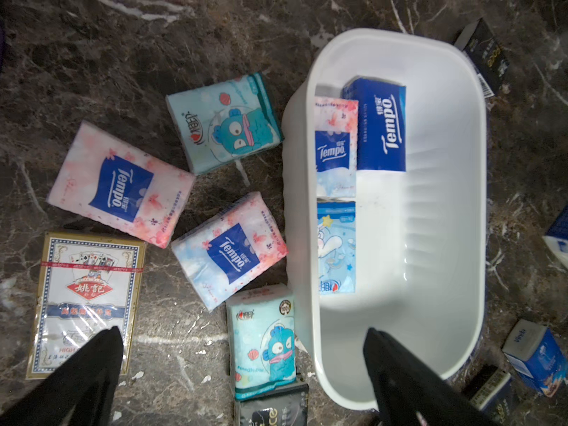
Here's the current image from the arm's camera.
**Question:** Suppose a robot drags the playing-card box at (92, 267) a little to the left. Relative to the image, is that away from the centre or toward the centre?
**Answer:** away from the centre

**Question:** A curtain drawn sideways across the camera's view hides the teal pack at (222, 114) sooner than the blue pack at (336, 213). Was it drawn from the left or right?
**Answer:** left

**Question:** Seen from the wrist camera, if the arm fetches the blue pack at (336, 213) and brings it back to the gripper's starting point, is the trip back a move to the left?
**Answer:** yes

**Question:** To blur out the playing-card box at (92, 267) for privacy, which half of the image should I blur, right or left?
**Answer:** left

**Question:** Viewing this photo on a small screen that starts at the top and scrolls down, which of the blue pack at (336, 213) or the teal pack at (222, 114) comes into view first?
**Answer:** the teal pack

